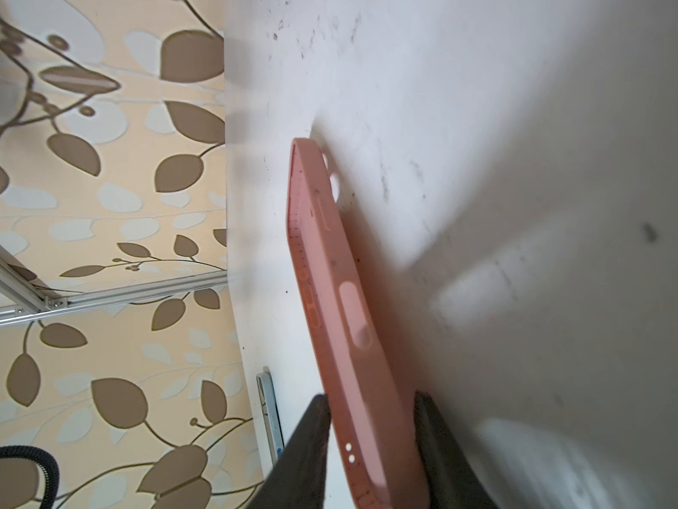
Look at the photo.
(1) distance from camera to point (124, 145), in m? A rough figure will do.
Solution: ~0.49m
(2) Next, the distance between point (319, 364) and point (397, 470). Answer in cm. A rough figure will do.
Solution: ~7cm
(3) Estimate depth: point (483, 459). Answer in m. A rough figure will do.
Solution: ~0.08m
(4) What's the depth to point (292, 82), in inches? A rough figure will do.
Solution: ~7in
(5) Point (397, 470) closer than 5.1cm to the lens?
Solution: No
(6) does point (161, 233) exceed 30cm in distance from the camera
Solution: Yes
